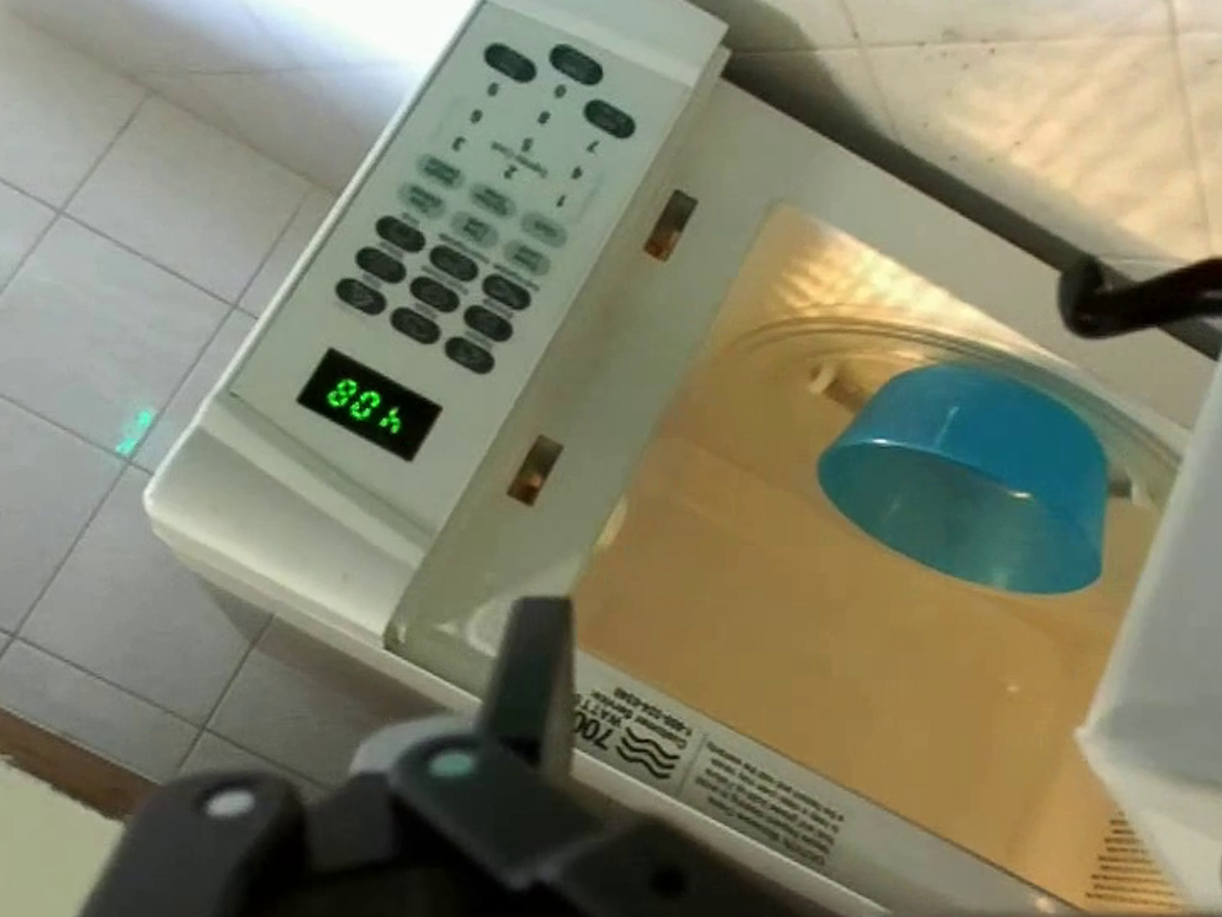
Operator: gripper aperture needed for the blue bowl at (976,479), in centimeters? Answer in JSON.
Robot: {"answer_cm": 10.1}
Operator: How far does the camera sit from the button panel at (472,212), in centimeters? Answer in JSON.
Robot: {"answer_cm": 39.1}
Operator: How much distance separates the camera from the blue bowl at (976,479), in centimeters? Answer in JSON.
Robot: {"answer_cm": 46.7}
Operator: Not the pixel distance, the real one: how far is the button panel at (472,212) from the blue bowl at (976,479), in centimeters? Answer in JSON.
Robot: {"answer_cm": 21.1}
